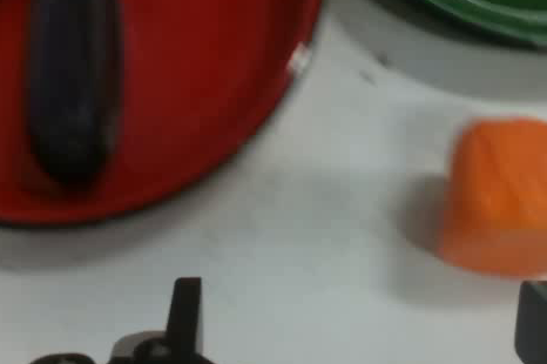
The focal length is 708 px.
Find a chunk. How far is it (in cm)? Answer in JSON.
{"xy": [513, 196], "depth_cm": 25.8}
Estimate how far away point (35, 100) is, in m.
0.304
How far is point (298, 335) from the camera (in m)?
0.305
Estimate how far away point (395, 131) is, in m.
0.328
